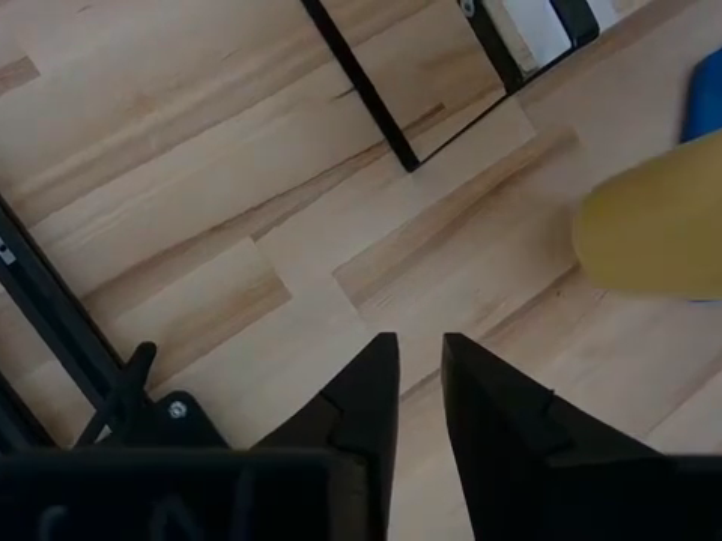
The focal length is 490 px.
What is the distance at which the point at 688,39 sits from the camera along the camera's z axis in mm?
367

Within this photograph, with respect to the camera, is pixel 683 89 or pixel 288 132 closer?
pixel 288 132

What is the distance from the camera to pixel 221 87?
303 mm

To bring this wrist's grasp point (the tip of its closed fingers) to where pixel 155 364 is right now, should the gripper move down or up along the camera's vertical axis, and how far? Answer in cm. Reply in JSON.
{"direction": "down", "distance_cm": 3.6}

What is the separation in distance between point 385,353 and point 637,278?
0.766 feet

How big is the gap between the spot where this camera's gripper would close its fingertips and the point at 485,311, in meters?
0.24

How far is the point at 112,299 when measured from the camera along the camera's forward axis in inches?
11.37

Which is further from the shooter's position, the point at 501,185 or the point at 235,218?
the point at 501,185

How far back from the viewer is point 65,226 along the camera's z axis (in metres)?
0.28

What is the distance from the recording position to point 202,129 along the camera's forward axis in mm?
300

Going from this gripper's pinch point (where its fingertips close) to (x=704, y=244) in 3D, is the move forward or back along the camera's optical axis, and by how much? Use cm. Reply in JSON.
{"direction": "forward", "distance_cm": 11.5}

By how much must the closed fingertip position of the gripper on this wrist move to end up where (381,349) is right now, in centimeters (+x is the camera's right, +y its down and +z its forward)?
(-1.0, -0.5, -1.4)

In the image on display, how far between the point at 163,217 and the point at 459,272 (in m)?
0.19

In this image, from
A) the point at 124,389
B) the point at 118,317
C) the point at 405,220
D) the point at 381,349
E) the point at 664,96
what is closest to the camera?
the point at 381,349

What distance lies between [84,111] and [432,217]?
22.0 centimetres

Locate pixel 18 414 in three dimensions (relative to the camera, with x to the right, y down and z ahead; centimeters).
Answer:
(-18.9, 7.9, 27.2)

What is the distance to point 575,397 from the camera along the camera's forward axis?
1.139 feet

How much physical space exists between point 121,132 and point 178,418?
0.17 meters

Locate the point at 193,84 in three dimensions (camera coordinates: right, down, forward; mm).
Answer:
(-102, -113, 299)

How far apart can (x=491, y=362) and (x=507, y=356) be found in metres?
0.27

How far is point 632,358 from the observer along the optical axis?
0.36 metres

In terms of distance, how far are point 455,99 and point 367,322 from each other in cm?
16.2

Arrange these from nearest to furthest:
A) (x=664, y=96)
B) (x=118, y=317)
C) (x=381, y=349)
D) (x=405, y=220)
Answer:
(x=381, y=349) < (x=118, y=317) < (x=405, y=220) < (x=664, y=96)

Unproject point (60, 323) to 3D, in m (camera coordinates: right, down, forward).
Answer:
(-0.164, 0.029, 0.271)

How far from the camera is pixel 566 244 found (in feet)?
1.14

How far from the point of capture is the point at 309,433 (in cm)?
6.3

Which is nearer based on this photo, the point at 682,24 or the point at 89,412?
the point at 89,412
